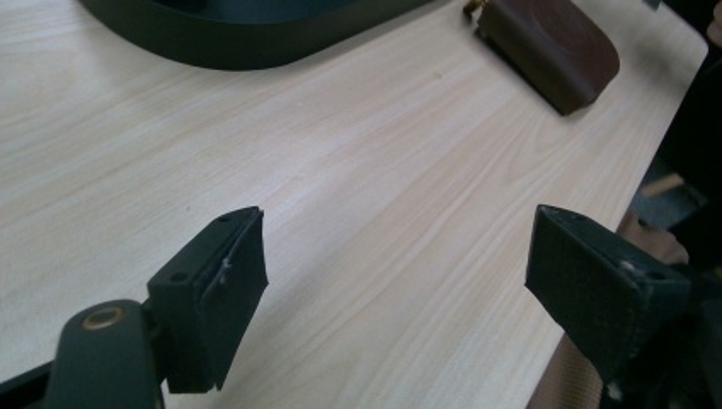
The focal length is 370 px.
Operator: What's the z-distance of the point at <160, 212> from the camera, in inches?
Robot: Its depth is about 5.9in.
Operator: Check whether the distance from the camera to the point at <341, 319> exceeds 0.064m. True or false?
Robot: True
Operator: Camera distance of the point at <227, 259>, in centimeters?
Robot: 7.6cm, roughly.
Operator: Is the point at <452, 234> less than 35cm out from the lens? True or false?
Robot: True
